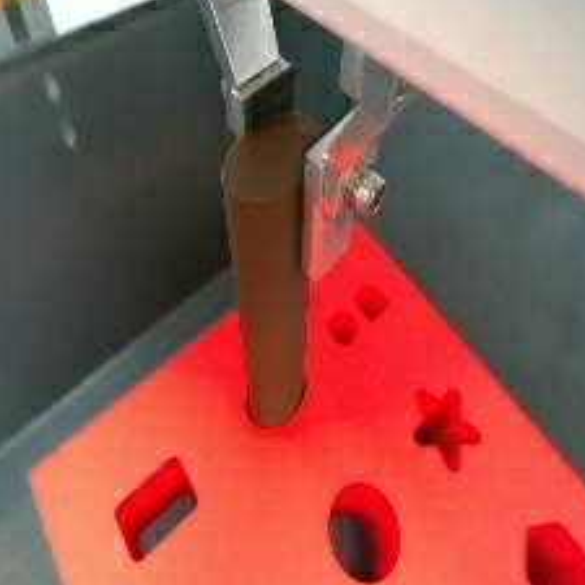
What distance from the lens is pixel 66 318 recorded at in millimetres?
235

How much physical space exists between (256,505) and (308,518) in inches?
1.00

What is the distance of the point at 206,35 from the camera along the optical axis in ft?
0.77

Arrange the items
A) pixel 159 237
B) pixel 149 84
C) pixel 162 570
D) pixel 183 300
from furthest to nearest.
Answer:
pixel 183 300 → pixel 159 237 → pixel 149 84 → pixel 162 570

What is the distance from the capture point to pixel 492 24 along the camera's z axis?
0.07 m

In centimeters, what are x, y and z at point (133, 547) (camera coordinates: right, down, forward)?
(-8.1, 9.8, 20.1)

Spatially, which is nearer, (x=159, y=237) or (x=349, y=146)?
(x=349, y=146)

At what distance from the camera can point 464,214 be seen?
0.30m

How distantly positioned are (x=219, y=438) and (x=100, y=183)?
125 millimetres

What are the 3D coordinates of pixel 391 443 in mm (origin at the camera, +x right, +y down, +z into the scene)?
(52, 60, 216)

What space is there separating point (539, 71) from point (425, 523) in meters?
0.18

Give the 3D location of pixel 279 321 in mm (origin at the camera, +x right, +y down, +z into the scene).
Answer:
(-5, 8, 157)

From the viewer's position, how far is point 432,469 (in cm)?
21.2

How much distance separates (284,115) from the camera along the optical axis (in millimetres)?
138

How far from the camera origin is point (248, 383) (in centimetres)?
19.5

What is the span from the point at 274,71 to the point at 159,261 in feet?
0.53

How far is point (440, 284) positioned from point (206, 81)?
0.649 ft

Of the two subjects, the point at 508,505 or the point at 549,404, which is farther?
the point at 549,404

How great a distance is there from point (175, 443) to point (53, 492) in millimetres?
59

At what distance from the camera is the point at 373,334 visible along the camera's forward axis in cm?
24.6

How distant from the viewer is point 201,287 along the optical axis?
0.30 m

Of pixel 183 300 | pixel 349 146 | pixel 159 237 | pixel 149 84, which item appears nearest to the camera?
pixel 349 146

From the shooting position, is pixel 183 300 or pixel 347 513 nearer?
pixel 347 513
